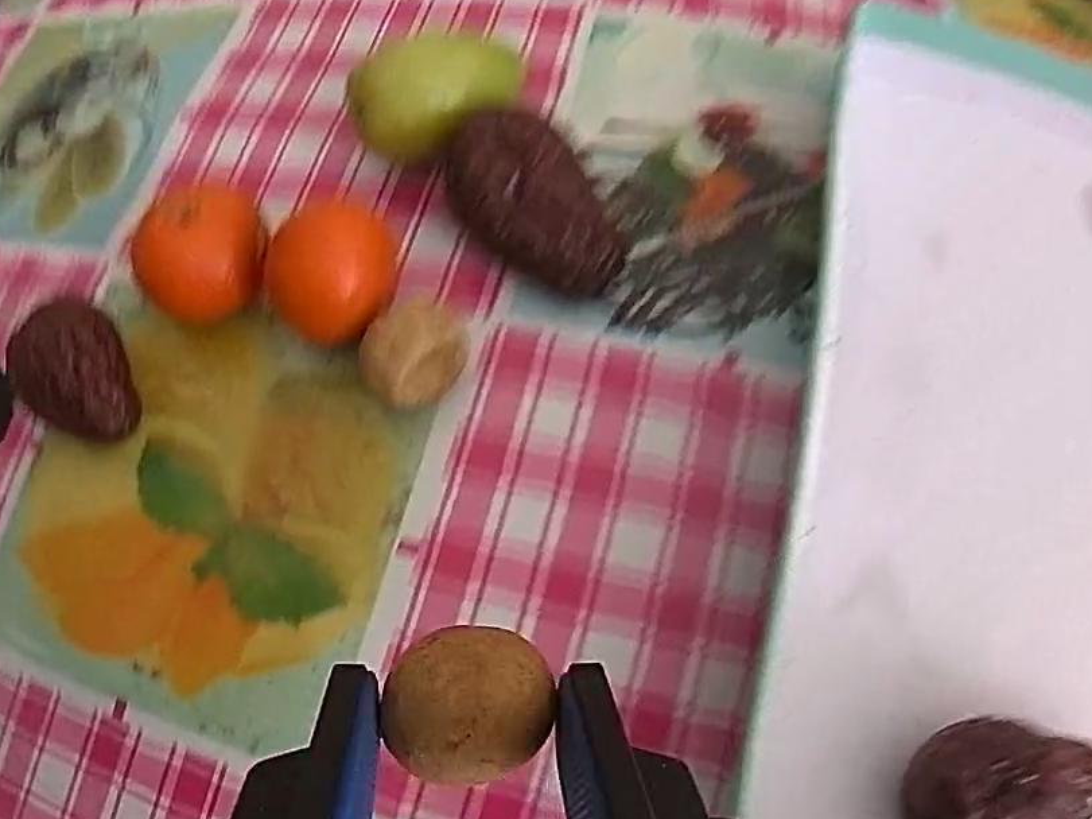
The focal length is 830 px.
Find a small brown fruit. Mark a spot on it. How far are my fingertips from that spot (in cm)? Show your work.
Where the fingertips would meet: pixel (465, 704), depth ≈ 12.9 cm
Small brown fruit: pixel (470, 705), depth ≈ 11.1 cm
Ahead = object depth - fingertip depth = 11.1 - 12.9 = -1.8 cm
Right of the fingertips ≈ 0.1 cm
Down from the fingertips ≈ -0.5 cm
Total distance = √(ahead² + right² + down²) = √((-1.8)² + 0.1² + (-0.5)²) = 1.9 cm
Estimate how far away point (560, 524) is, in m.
0.189
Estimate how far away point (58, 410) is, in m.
0.198
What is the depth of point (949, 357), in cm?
18.1
